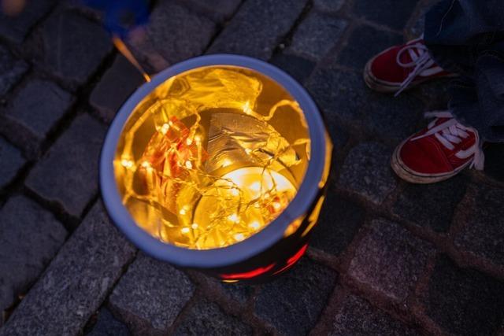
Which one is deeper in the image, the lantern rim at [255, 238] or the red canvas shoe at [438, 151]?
red canvas shoe
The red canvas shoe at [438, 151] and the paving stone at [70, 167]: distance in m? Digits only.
0.619
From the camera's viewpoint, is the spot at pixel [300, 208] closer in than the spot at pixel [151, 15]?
yes
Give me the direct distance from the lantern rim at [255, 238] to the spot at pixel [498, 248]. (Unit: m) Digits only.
0.462
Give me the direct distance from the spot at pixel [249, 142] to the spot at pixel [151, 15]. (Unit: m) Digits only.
0.420
